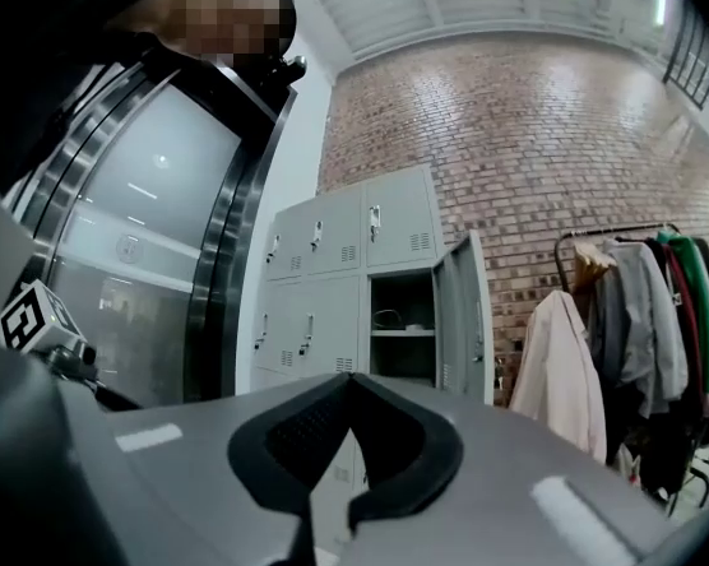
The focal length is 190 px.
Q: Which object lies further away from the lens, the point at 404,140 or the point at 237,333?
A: The point at 404,140.
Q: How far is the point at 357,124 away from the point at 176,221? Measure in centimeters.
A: 182.3 centimeters.
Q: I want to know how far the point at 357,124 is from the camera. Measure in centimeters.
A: 160.9 centimeters.
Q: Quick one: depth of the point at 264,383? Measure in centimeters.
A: 82.6 centimeters.
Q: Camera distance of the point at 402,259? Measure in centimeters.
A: 68.2 centimeters.
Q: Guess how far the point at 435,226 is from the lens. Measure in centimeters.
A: 65.3 centimeters.
